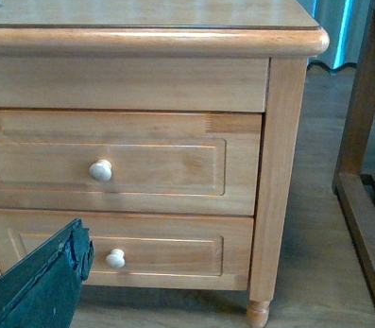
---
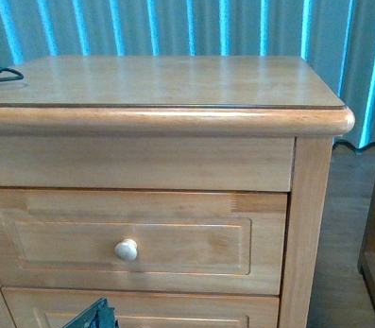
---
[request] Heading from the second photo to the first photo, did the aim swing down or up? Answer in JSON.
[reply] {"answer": "down"}
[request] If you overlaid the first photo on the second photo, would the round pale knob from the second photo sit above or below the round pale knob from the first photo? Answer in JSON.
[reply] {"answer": "below"}
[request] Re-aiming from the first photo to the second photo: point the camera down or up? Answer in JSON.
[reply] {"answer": "up"}
